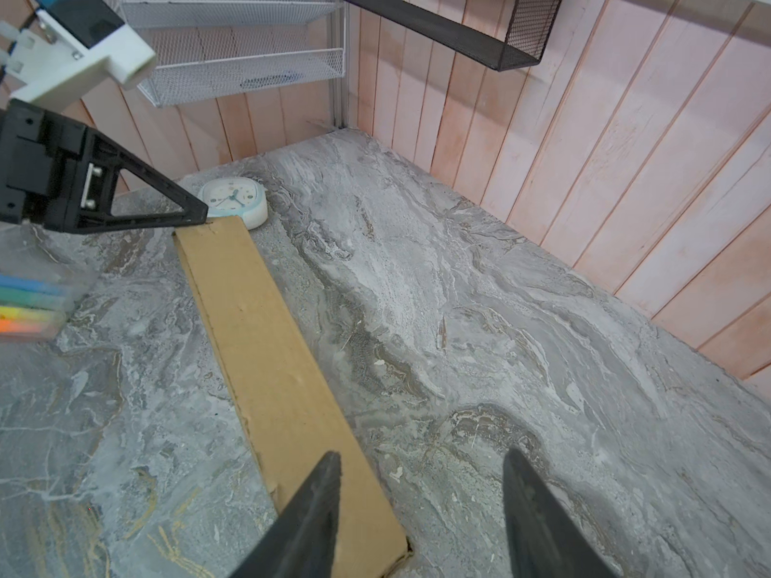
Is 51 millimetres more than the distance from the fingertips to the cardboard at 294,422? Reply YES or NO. NO.
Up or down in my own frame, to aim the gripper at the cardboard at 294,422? Down.
